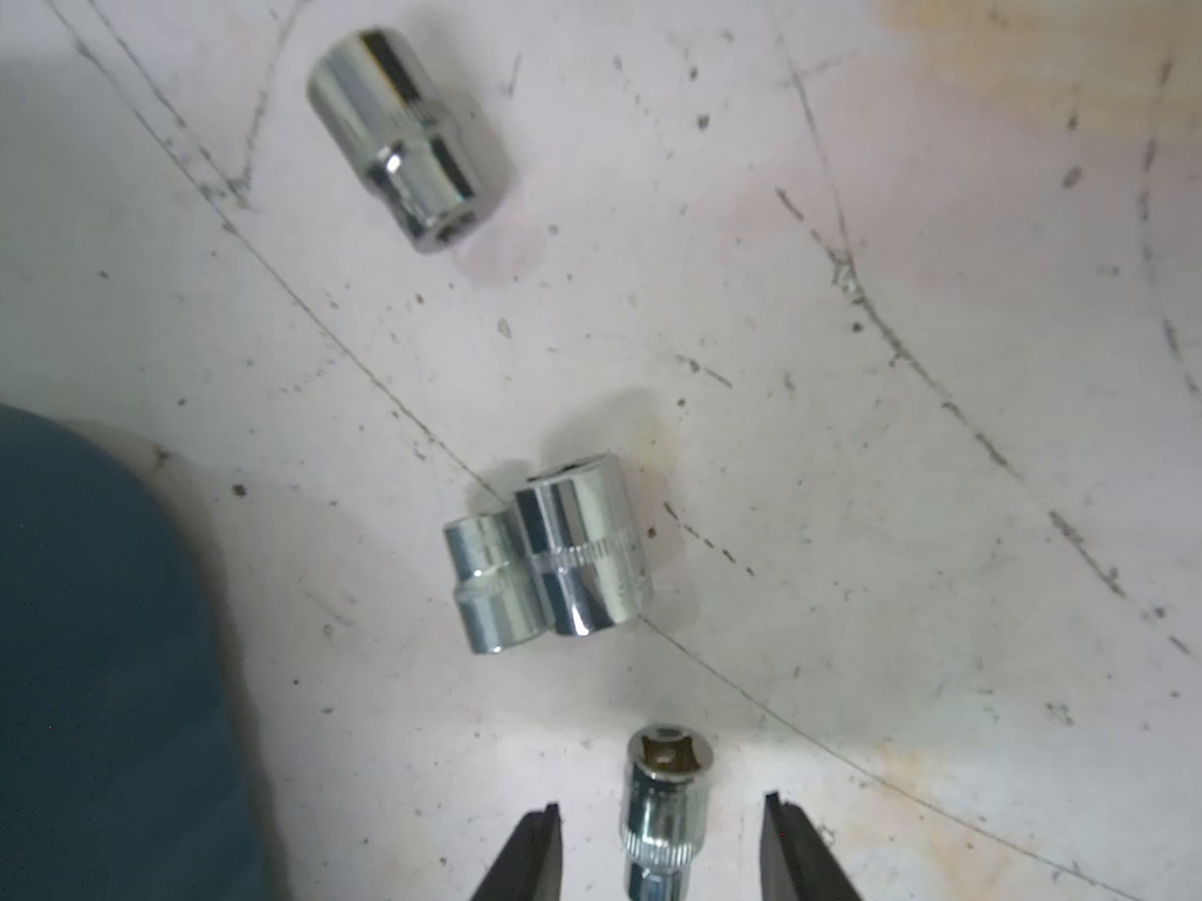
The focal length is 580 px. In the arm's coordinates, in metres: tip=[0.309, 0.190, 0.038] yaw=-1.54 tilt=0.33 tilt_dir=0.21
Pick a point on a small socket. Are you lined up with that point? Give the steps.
Small socket: pixel (655, 828)
Where the gripper would land: (661, 801)
Error right in the picture ~ -0.001 m
Error up in the picture ~ -0.005 m
Picture right, in the arm's axes = (cos(yaw), sin(yaw)) = (cos(-1.54), sin(-1.54)) = (0.031, -1.000)
Picture up, in the arm's axes = (-sin(yaw), cos(yaw)) = (1.000, 0.031)
Move = error right * picture right + error up * picture up = -0.001 * (0.031, -1.000) + (-0.005) * (1.000, 0.031) = (-0.005, 0.001) m
New position = tip + move = (0.309, 0.190) + (-0.005, 0.001) = (0.304, 0.191) m
Distance to move = sqrt((-0.005)**2 + 0.001**2) = 0.005 m
Lined up (within 0.02 m)? 0.005 < 0.02, so yes
